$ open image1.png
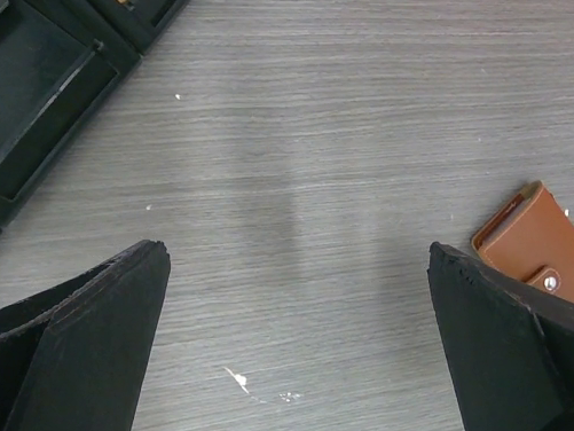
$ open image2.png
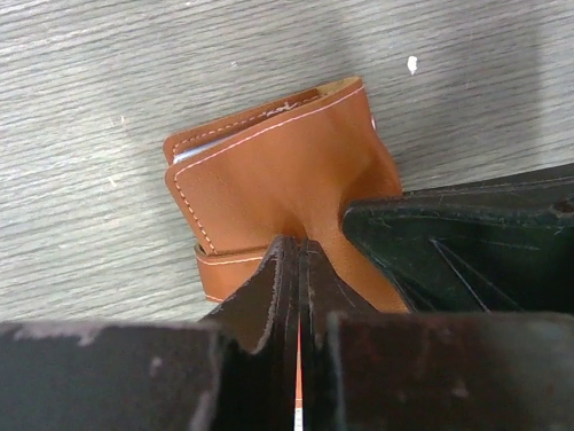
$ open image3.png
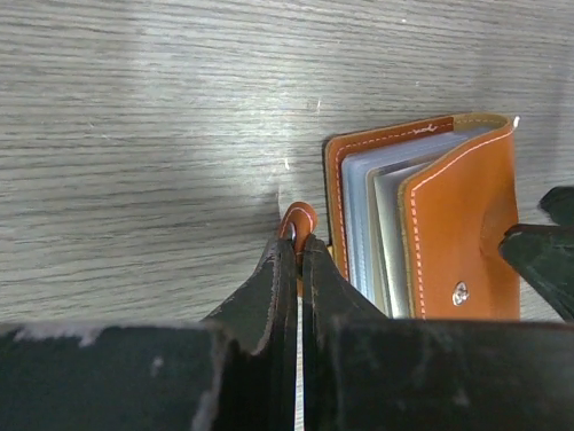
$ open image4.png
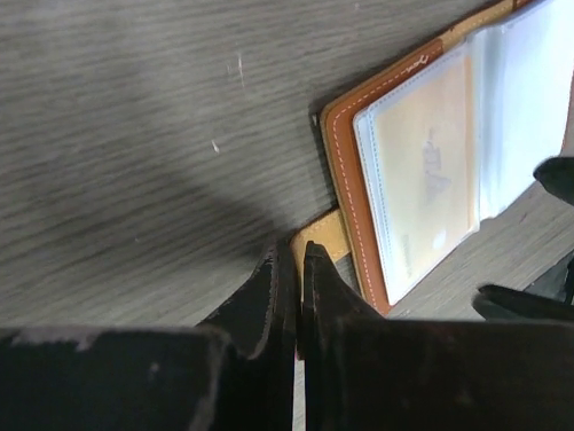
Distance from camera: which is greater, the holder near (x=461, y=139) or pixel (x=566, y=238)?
Pixel (x=566, y=238)
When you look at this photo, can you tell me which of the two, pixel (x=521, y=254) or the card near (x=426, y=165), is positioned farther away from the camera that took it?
Pixel (x=521, y=254)
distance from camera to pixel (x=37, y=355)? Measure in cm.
3.4 centimetres
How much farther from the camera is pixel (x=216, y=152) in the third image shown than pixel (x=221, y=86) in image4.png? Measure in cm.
2.3 centimetres
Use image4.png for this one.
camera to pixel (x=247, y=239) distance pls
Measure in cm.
14.4 centimetres
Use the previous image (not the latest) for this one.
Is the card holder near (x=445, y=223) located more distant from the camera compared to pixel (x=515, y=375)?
Yes
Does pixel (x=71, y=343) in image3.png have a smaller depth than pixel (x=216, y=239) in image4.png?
Yes
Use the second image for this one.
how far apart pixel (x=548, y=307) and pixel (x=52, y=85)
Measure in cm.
16.1 centimetres
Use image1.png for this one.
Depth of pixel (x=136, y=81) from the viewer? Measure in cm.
28.1 centimetres
